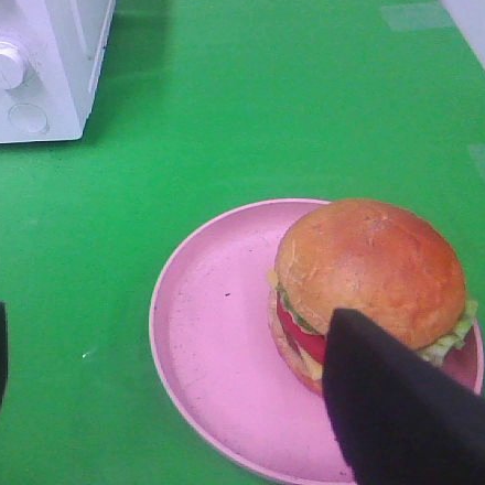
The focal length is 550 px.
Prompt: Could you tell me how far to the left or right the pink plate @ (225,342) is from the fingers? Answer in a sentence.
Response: It comes to 4.2 cm right.

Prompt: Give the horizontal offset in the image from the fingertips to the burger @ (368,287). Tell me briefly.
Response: Roughly 10.0 cm right.

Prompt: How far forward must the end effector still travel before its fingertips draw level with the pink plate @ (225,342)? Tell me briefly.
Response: 21.7 cm forward.

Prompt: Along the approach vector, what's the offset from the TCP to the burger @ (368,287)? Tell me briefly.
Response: Roughly 13.5 cm.

